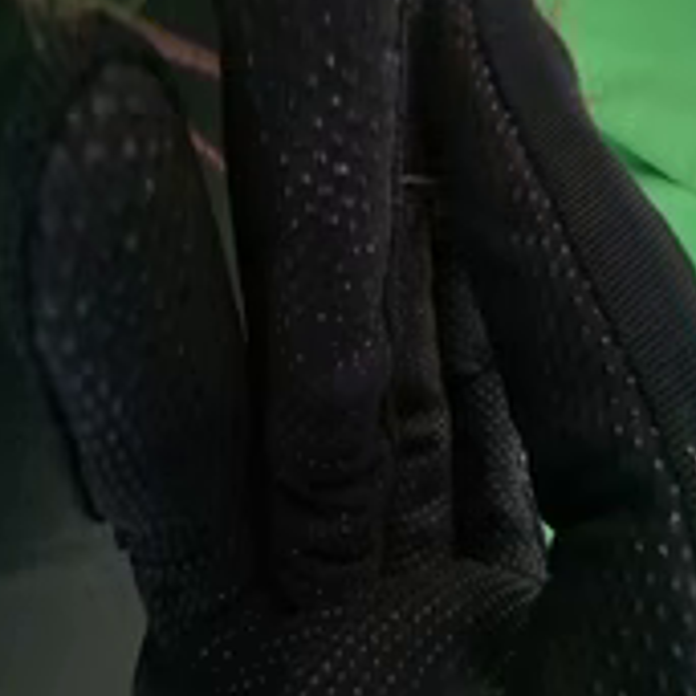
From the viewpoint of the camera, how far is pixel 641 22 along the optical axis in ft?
3.983

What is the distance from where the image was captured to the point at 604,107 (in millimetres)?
1239

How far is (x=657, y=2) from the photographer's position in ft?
3.938

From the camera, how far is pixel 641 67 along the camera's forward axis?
3.965 ft

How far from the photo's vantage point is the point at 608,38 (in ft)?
4.085

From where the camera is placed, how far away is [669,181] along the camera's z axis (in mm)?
1173

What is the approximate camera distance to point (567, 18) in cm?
128.8
